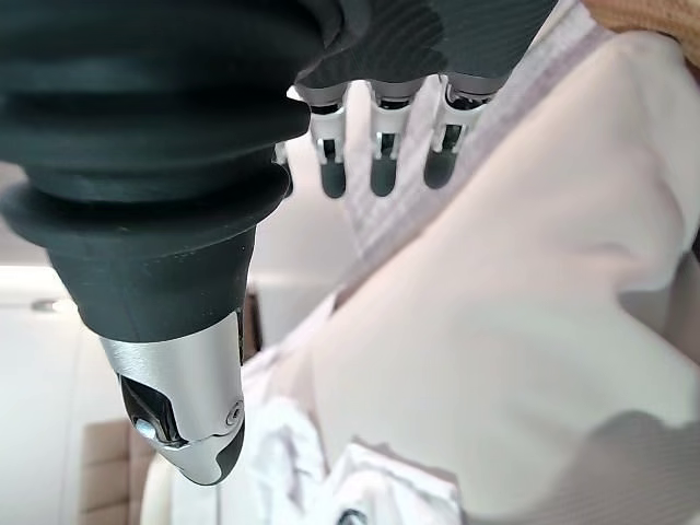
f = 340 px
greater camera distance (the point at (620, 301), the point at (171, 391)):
point at (620, 301)
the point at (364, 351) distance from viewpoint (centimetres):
34.8
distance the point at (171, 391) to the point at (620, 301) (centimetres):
26.8
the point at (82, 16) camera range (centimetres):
4.3
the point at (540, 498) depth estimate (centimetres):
21.6
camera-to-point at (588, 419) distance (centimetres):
21.5
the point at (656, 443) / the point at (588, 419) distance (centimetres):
3.6
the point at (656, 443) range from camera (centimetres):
20.2
